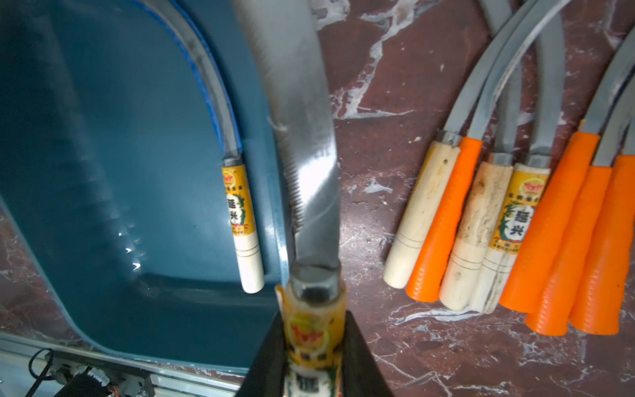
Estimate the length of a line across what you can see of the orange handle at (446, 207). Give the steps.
True span ≈ 14.4 cm
Opposite edges: (420, 301), (467, 137)
Span in the image = √((467 - 420)² + (301 - 137)²) = 171 px
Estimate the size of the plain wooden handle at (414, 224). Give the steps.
True span ≈ 12.6 cm
Opposite edges: (391, 286), (446, 144)
Span in the image = √((446 - 391)² + (286 - 144)²) = 152 px
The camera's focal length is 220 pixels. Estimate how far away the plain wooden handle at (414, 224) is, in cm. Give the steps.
Distance = focal length × true span / span in the image = 220 × 12.6 / 152 = 18.2 cm
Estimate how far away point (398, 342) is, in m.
0.262
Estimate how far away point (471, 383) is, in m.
0.263
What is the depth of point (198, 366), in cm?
21.8
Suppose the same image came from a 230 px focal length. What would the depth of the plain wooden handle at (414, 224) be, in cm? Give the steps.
Distance = focal length × true span / span in the image = 230 × 12.6 / 152 = 19.1 cm
